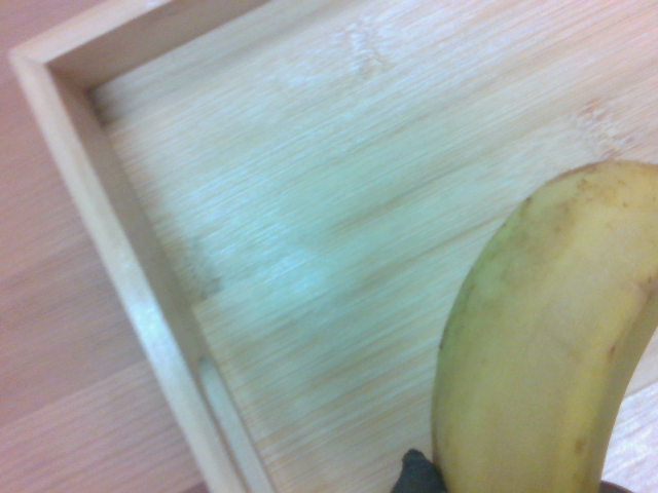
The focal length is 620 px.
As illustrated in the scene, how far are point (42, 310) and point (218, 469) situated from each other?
7.4cm

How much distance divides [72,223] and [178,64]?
0.059 m

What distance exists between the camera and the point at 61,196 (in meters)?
0.193

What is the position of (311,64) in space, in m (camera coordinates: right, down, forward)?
(-0.005, -0.057, 0.192)

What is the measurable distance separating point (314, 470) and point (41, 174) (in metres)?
0.123

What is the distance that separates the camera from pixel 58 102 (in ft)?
0.563

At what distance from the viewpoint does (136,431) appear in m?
0.190

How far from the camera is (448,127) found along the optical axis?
0.190 metres

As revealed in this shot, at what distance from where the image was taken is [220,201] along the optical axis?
0.626 ft

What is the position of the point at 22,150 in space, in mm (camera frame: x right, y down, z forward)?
(-95, -30, 194)

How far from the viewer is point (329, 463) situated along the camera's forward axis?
0.188m

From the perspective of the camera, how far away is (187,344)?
0.175 m

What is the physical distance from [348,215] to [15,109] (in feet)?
0.355

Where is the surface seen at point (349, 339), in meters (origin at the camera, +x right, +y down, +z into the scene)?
(0.006, 0.028, 0.189)

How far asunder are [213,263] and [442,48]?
0.096 metres

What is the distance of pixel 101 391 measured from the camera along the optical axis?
0.191 meters

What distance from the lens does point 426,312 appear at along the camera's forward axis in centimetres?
18.9

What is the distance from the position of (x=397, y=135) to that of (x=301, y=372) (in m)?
0.078
